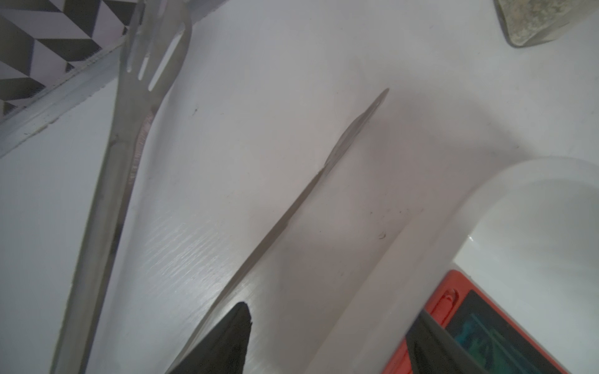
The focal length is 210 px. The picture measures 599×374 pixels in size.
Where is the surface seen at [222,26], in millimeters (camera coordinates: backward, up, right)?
(-139, 103, -57)

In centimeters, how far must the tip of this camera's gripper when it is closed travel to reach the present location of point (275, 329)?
3.8

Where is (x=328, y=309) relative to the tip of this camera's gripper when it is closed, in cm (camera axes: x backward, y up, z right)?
(-2.8, -1.4, 1.2)

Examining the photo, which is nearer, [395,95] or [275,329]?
[275,329]

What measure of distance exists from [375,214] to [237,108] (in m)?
0.108

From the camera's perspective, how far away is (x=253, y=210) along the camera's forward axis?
126 millimetres

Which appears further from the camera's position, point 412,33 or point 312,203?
point 412,33

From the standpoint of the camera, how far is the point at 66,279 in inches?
4.41

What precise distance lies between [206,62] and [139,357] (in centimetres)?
16.4

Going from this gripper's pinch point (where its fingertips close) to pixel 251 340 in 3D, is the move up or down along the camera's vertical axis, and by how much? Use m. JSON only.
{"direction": "down", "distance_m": 0.027}

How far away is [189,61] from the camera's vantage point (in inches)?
5.27

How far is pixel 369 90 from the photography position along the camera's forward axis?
0.469 feet

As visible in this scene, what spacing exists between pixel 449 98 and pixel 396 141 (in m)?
0.053

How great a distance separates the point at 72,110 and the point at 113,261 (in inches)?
3.62

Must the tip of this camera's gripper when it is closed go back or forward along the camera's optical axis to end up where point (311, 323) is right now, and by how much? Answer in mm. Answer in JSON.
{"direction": "forward", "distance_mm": 26}

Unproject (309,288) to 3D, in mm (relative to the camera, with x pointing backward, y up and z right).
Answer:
(-124, -53, 1)

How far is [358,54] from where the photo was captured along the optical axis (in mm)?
146

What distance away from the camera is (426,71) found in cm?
14.9

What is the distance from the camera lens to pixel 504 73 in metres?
0.157

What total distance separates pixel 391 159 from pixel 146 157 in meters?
0.152

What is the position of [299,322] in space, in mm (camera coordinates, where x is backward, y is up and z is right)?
(-121, -70, -5)

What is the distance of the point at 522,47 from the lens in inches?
6.26

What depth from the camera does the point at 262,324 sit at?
0.119m

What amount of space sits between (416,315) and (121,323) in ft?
0.490
